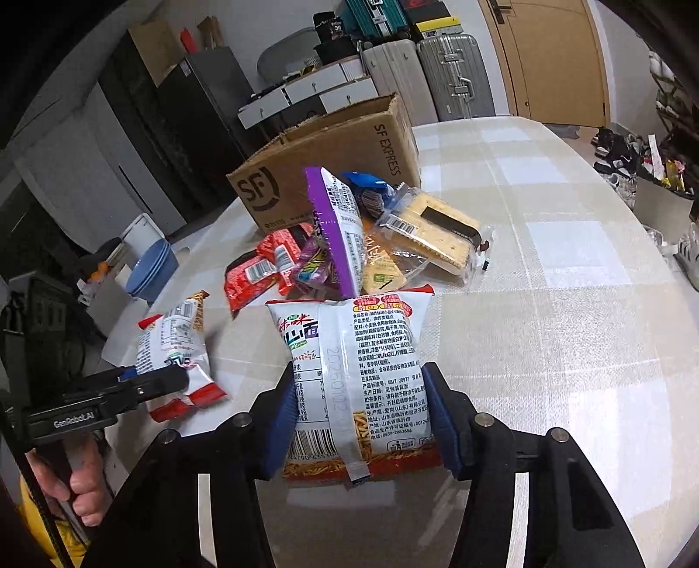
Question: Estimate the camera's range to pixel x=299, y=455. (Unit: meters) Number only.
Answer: 0.095

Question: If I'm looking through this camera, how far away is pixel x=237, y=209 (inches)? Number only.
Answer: 21.3

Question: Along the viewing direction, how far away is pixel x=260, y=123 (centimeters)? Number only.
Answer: 165.2

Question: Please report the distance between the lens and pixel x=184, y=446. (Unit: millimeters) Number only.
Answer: 60

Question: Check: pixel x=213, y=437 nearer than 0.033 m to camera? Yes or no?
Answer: No.

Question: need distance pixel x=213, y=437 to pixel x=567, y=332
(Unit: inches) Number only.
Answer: 7.6

